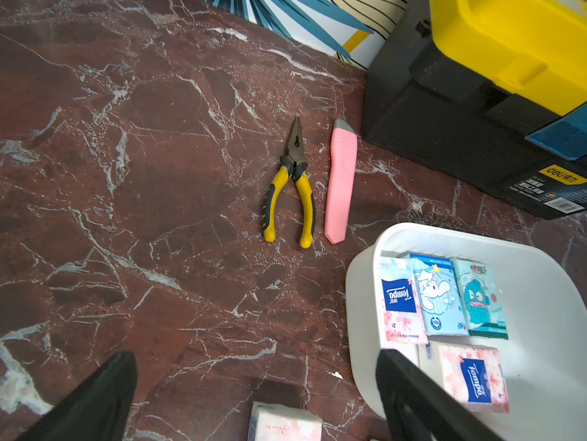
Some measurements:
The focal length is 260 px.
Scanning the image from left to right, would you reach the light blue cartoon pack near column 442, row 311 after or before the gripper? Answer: After
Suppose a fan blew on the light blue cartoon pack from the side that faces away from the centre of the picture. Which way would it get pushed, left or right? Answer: Left
